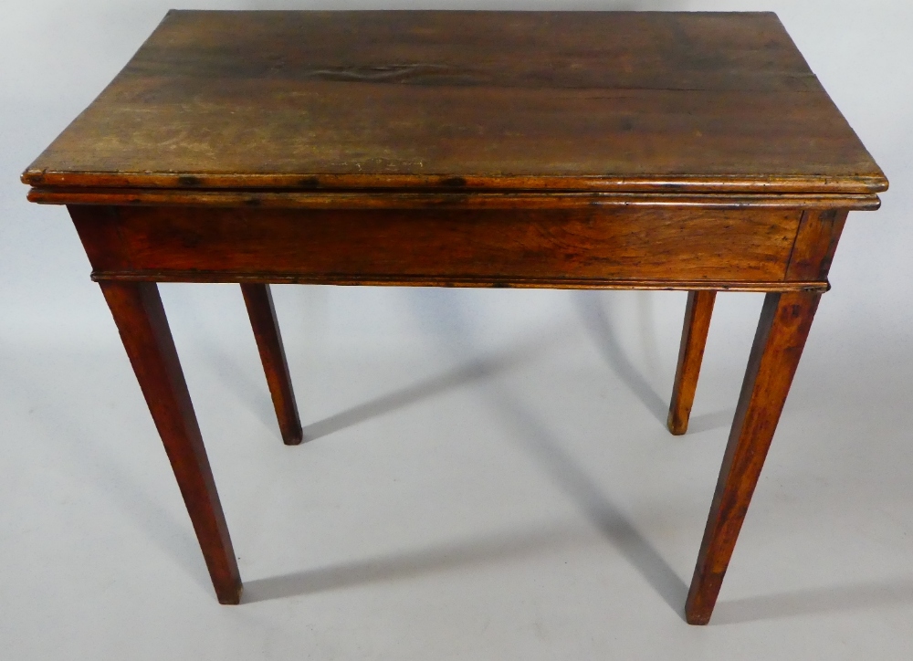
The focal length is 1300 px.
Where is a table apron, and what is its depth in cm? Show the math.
Pixel: (469, 244)
Edge pixels: (86, 244), (831, 249)
Span in pixels = sqrt((831 - 86)^2 + (249 - 244)^2) = 745 px
Physical span: about 79.0 cm
Distance = focal length * physical span / span in pixels = 1300 * 79.0 / 745 = 137.9 cm
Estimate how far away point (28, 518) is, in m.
1.906
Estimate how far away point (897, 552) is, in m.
1.810
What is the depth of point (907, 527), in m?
1.850
